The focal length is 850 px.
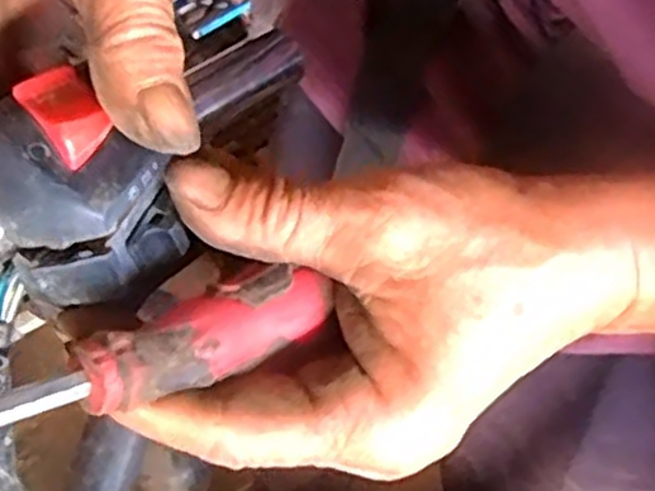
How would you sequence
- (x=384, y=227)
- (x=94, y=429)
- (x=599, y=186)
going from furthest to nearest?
1. (x=94, y=429)
2. (x=599, y=186)
3. (x=384, y=227)

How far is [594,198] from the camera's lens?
242mm

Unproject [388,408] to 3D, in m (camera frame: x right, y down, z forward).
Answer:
(0.014, 0.039, 0.213)

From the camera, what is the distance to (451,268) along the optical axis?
221 millimetres

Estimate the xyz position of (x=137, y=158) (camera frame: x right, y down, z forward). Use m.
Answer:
(-0.050, -0.023, 0.217)

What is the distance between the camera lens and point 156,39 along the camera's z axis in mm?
211

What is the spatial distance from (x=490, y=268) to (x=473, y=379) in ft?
0.093

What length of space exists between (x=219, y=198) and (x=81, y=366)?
5.9cm

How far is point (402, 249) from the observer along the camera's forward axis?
22.0 centimetres

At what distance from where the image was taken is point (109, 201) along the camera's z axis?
0.210 metres

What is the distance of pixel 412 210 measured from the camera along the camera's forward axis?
0.221 m

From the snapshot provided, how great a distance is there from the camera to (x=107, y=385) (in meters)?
0.190

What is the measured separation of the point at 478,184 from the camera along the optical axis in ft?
0.758

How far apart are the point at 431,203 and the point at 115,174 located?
81mm

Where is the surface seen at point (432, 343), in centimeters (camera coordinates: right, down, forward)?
(2.5, 2.4, 21.8)

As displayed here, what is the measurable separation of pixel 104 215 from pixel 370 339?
75 mm

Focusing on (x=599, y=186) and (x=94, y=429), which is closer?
(x=599, y=186)

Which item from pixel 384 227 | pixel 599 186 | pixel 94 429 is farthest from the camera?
pixel 94 429

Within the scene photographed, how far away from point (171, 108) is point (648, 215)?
0.133 meters

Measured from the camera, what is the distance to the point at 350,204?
221 millimetres
